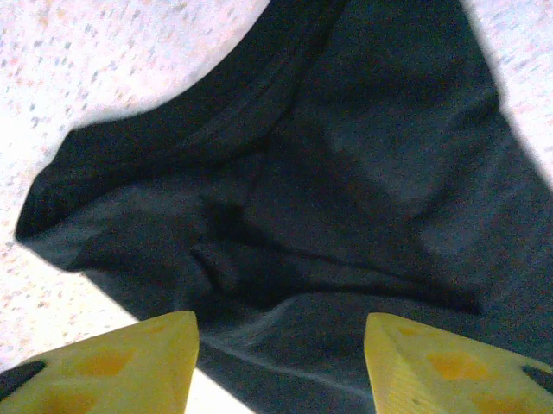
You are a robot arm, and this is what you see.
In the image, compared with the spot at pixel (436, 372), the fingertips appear higher.
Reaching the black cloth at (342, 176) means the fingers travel 3cm to the right, 1cm up and 10cm forward.
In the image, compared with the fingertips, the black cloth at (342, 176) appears higher.
